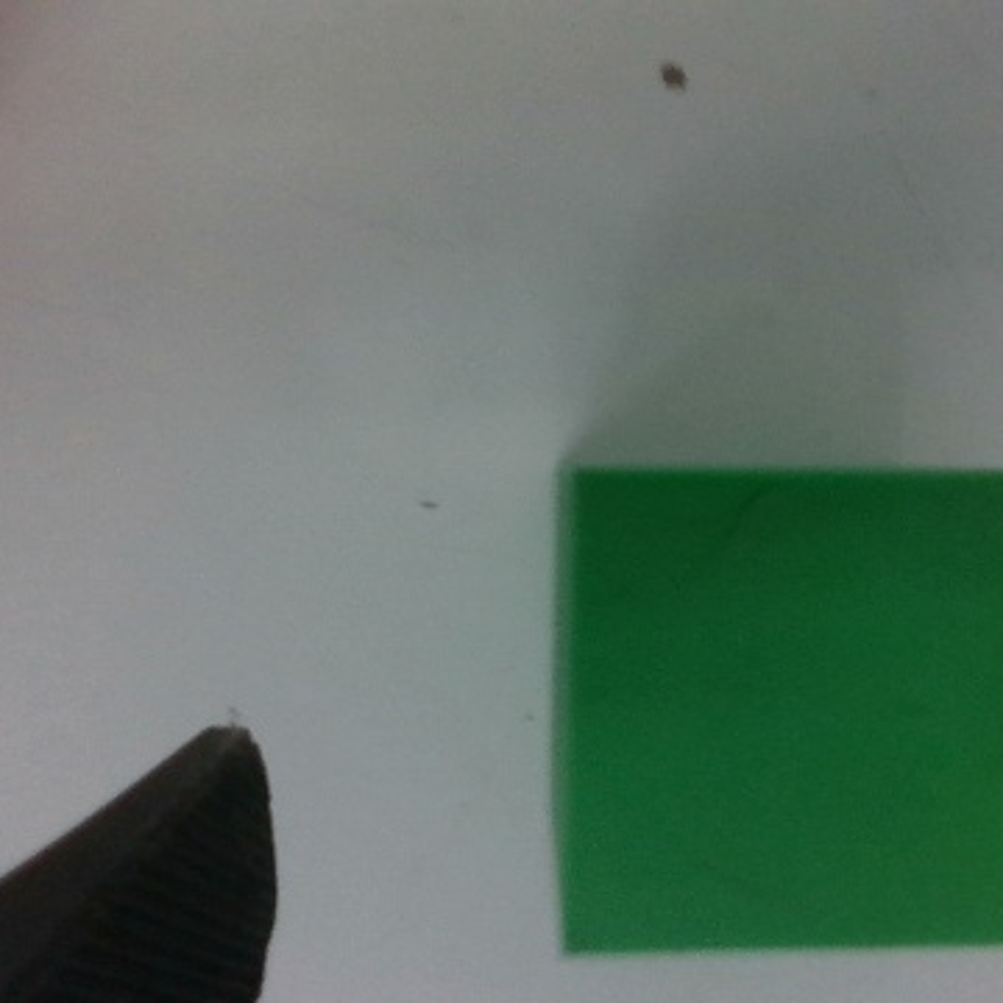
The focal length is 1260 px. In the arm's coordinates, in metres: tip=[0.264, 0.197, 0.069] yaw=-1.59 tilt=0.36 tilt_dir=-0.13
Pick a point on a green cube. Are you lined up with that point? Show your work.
Green cube: at (801, 631)
Where the gripper would land: (629, 768)
Offset right in the image: about 0.020 m
Offset up in the image: about 0.016 m
Image right, in the arm's axes = (cos(yaw), sin(yaw)) = (cos(-1.59), sin(-1.59)) = (-0.019, -1.000)
Image up, in the arm's axes = (-sin(yaw), cos(yaw)) = (1.000, -0.019)
Move = offset right * image right + offset up * image up = 0.020 * (-0.019, -1.000) + 0.016 * (1.000, -0.019) = (0.016, -0.020) m
Goal = tip + move = (0.264, 0.197) + (0.016, -0.020) = (0.280, 0.177) m
Distance to move = sqrt(0.016^2 + (-0.020)^2) = 0.026 m
Lined up (within 0.02 m)? 0.026 >= 0.02, so no
